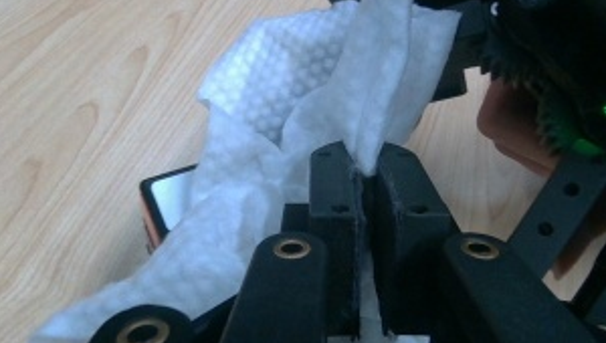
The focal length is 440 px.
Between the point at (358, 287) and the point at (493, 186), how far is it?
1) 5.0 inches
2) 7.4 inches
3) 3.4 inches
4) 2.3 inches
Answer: 2) 7.4 inches
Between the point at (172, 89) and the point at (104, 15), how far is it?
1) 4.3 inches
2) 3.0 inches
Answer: 2) 3.0 inches
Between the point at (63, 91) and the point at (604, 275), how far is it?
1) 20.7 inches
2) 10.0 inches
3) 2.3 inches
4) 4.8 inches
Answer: 2) 10.0 inches
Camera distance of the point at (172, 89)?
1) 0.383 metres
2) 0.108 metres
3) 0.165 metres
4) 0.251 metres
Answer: 4) 0.251 metres
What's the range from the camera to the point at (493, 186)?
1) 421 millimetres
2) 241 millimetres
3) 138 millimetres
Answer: 2) 241 millimetres
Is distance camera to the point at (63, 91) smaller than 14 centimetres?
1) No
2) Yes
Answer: 1) No
